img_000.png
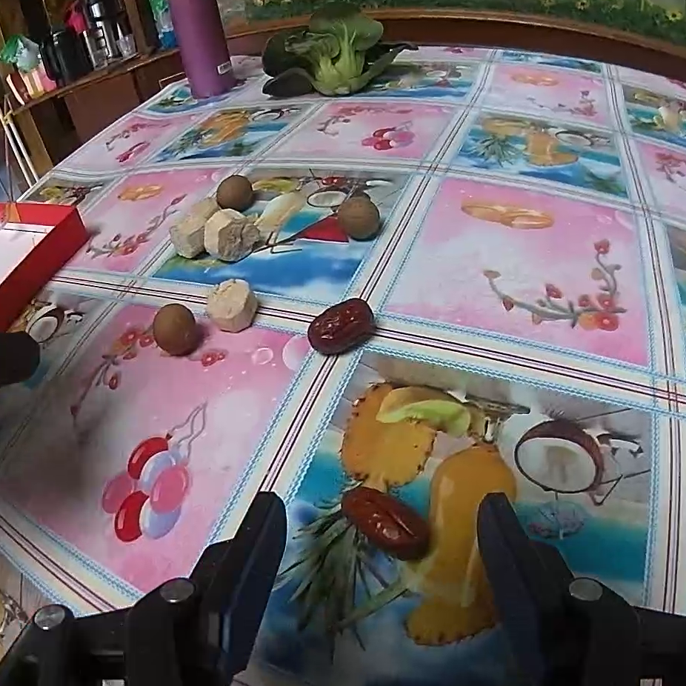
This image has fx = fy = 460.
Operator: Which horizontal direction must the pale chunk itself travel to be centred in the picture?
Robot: right
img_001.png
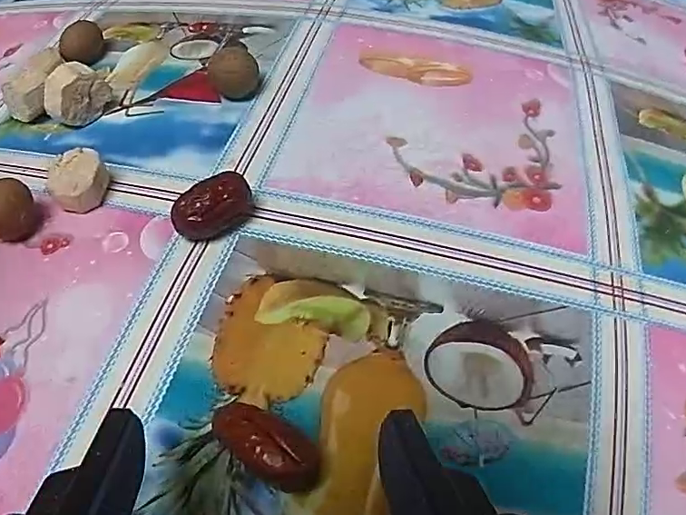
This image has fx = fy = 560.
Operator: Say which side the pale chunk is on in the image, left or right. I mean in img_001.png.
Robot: left
